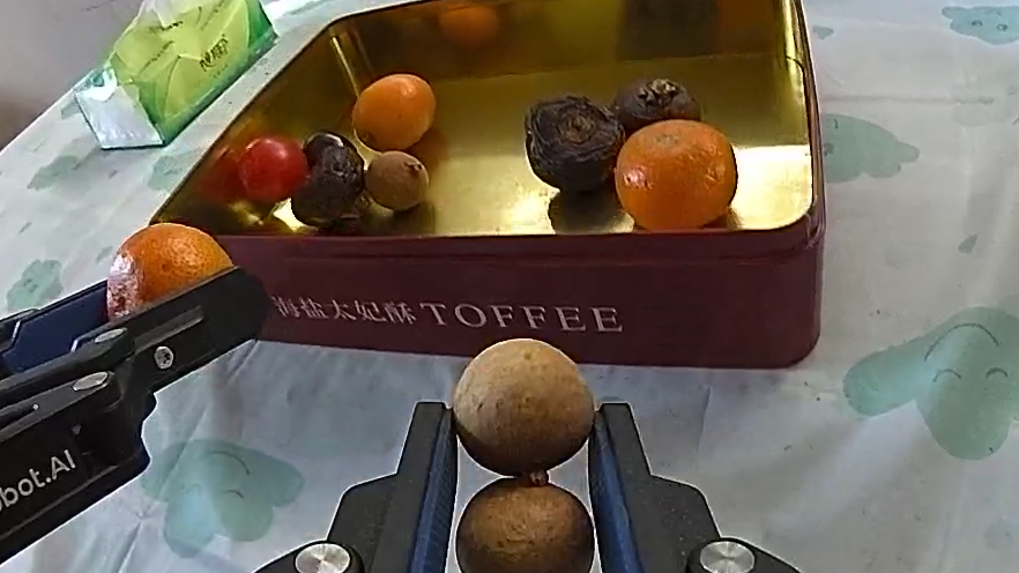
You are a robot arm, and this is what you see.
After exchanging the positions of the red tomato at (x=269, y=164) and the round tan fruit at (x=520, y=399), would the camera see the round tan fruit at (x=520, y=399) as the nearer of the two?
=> no
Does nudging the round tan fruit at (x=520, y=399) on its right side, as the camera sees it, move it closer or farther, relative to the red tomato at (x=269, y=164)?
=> closer
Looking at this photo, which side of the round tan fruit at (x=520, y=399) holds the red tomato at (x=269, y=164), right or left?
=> left
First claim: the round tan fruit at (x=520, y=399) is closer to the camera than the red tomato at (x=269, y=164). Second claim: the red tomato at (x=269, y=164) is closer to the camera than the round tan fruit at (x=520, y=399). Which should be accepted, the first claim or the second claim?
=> the first claim
